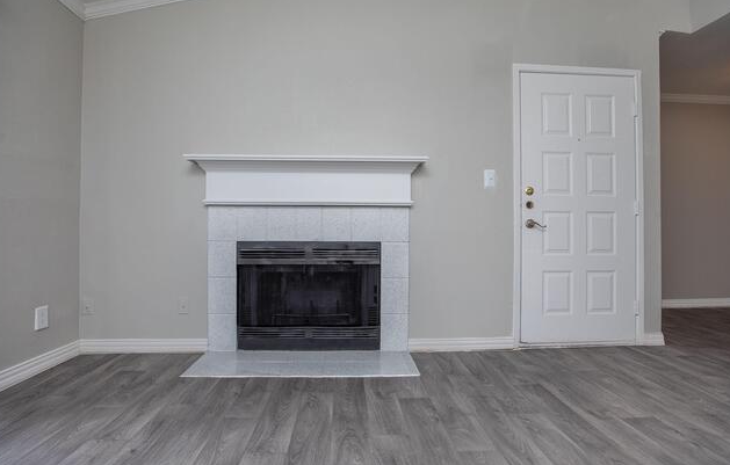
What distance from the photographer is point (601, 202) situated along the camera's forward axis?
3.02 metres

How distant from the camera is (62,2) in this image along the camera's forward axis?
2562mm

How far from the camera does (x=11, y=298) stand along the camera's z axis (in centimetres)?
219

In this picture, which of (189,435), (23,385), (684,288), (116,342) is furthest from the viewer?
(684,288)

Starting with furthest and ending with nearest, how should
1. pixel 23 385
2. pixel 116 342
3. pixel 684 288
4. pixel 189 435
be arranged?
pixel 684 288 → pixel 116 342 → pixel 23 385 → pixel 189 435

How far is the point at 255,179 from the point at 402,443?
193 centimetres

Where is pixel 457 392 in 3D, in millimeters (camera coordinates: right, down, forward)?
(492, 851, 2125)

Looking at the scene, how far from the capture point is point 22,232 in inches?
89.3

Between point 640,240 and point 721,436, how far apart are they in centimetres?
169

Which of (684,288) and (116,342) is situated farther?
(684,288)

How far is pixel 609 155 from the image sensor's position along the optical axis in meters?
3.04

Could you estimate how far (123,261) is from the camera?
277cm

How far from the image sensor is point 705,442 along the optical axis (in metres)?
1.63

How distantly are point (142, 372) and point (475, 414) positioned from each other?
1.92 m

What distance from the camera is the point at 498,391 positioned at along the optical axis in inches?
84.5

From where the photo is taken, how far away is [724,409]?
1.93 m

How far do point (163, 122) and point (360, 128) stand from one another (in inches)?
54.6

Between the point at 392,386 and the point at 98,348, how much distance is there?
6.82 ft

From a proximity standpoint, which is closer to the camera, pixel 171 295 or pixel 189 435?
pixel 189 435

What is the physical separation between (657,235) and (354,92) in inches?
100

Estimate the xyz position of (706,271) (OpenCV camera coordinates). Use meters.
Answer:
(3.92, 0.45, 4.63)

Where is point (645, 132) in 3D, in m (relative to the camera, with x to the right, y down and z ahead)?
(2.15, -0.77, 3.09)
